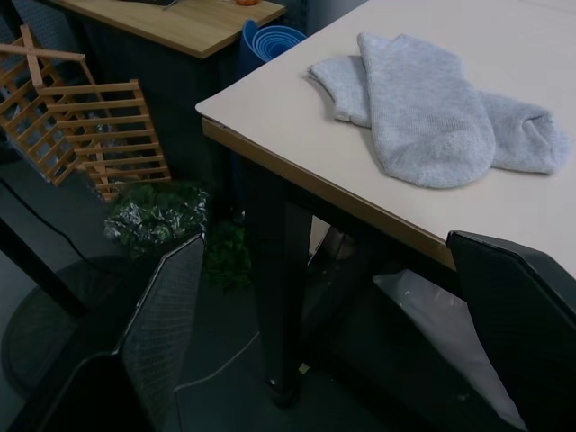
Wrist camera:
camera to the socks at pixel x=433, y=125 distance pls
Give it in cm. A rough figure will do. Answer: 23 cm
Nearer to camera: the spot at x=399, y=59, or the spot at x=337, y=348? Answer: the spot at x=399, y=59
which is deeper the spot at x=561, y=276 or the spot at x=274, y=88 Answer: the spot at x=274, y=88
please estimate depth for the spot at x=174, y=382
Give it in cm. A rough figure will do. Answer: 8 cm
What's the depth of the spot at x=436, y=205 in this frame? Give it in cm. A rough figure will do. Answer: 21 cm
